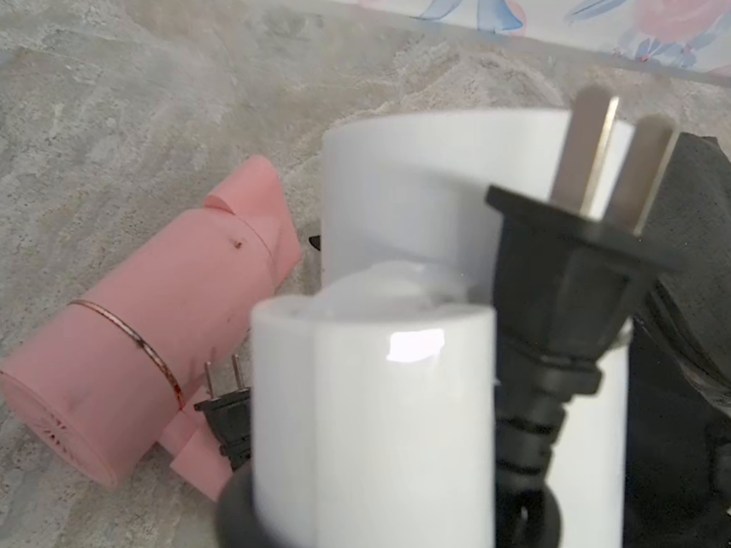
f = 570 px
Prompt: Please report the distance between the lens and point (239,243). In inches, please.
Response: I'd estimate 11.0 in.

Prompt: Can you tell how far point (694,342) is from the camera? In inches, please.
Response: The camera is 17.0 in from point (694,342).

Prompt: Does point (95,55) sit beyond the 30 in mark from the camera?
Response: no

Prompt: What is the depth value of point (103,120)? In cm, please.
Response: Roughly 35.7 cm from the viewpoint.

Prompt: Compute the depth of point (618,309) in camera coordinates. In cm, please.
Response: 7.1 cm.

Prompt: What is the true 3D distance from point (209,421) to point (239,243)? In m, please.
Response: 0.080 m

